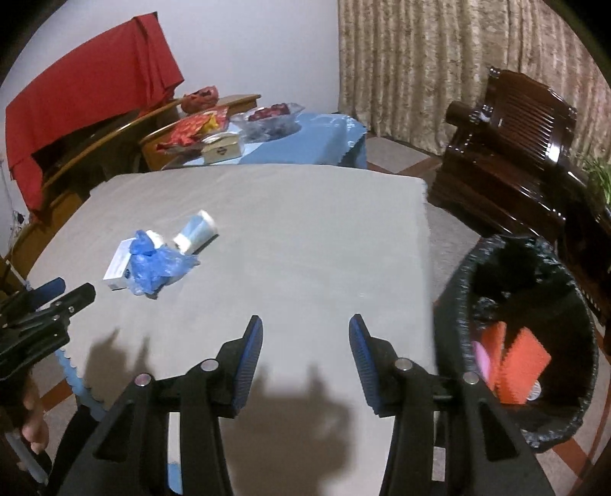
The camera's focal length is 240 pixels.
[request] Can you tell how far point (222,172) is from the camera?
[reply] Approximately 57.4 cm.
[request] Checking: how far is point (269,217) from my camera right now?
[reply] Approximately 41.3 cm.
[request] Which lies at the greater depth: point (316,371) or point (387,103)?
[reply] Point (387,103).
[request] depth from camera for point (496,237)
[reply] Approximately 28.5 cm.
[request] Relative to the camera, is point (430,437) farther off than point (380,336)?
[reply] No.
